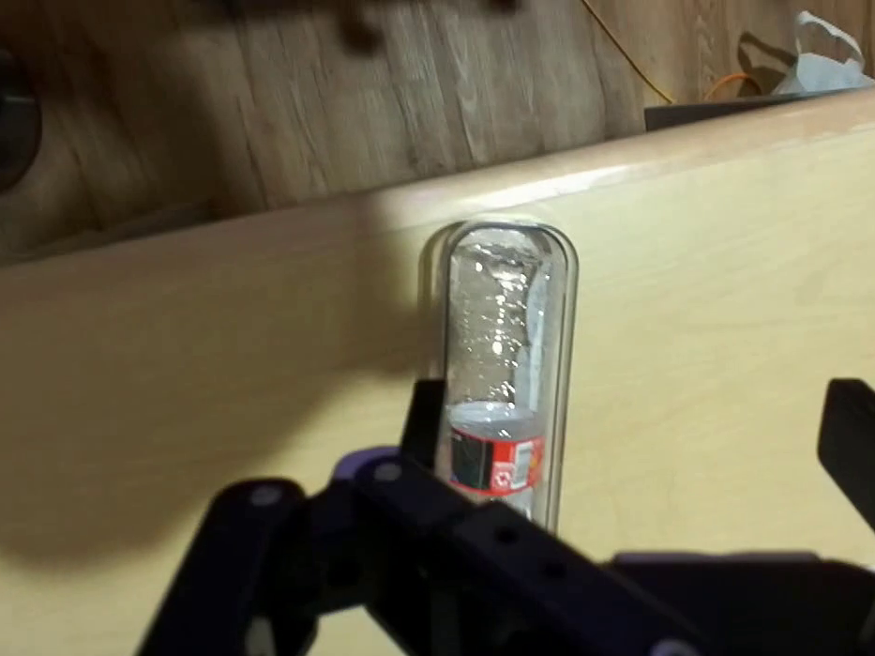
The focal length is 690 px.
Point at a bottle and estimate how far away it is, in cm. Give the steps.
Position in the image: (509, 306)
Edges: (445, 368), (564, 377)
Span in pixels = sqrt((564 - 445)^2 + (377 - 368)^2) = 119 px
Real span: about 7.4 cm
Depth = focal length * real span / span in pixels = 690 * 7.4 / 119 = 42.9 cm
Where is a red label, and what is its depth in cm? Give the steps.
Position in the image: (496, 465)
Edges: (452, 460), (540, 468)
Span in pixels = sqrt((540 - 452)^2 + (468 - 460)^2) = 88 px
Real span: about 5.4 cm
Depth = focal length * real span / span in pixels = 690 * 5.4 / 88 = 42.3 cm
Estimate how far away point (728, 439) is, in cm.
52.4
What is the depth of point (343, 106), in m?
1.285
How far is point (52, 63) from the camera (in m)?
1.197
